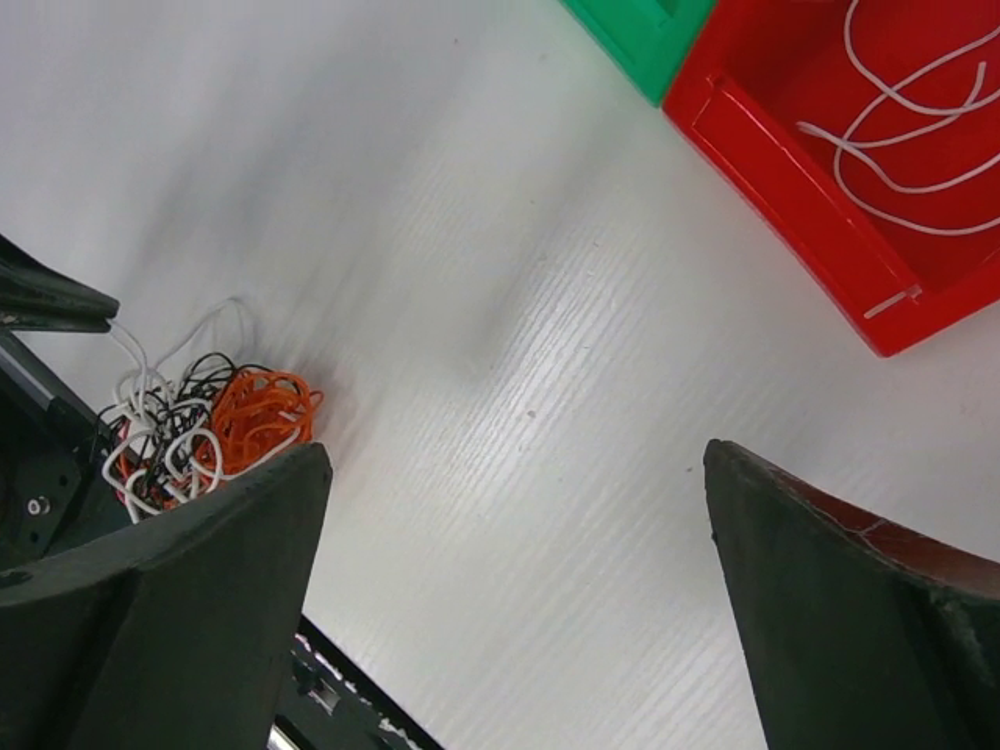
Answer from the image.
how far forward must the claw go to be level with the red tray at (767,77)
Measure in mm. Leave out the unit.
161
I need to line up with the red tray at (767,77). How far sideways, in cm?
right 9.3
